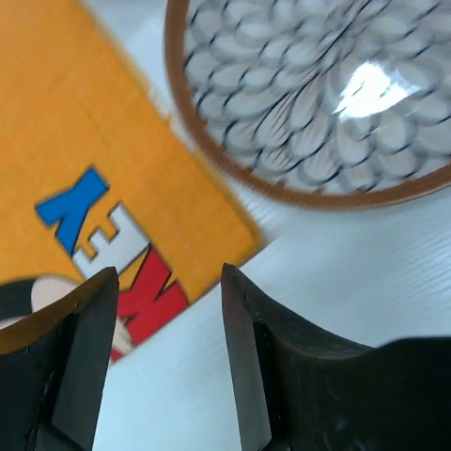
Tell me how much farther the gripper must advance to line up with the plate at 321,103. I need it in mm.
117 millimeters
Where's the plate at 321,103 relative to the claw, left or right?
Right
